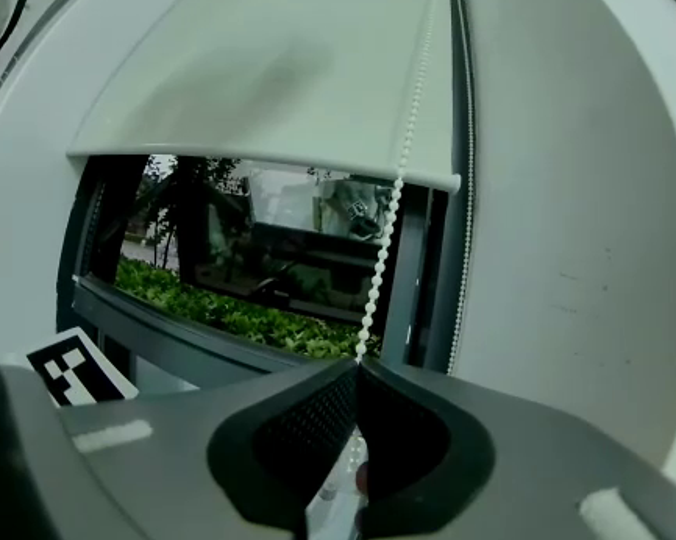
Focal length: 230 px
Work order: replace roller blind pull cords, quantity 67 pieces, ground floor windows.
(1) Can you tell if pixel <342, 378> is closer to the camera than pixel <461, 289>? Return a boolean.
Solution: True
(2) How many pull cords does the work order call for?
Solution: The work order calls for 67 pieces.
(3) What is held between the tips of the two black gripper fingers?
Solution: A white beaded chain
(4) Looking at this photo, is the green hedge at <216, 306> or pixel <473, 142> farther from where the picture was taken?
Solution: The green hedge at <216, 306>, I'd say.
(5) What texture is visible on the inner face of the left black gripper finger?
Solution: Small raised bumps in a grid
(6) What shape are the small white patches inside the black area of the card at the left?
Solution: Square
